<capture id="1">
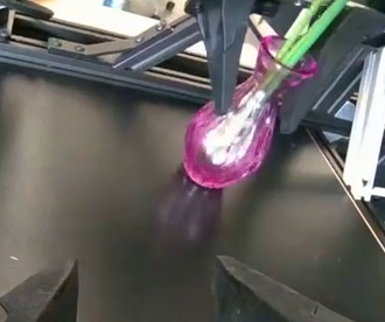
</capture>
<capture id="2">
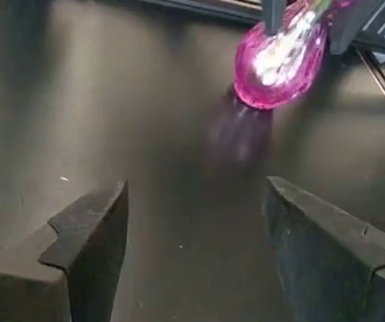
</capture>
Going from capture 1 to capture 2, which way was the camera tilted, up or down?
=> down
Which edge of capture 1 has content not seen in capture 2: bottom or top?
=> top
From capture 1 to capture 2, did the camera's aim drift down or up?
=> down
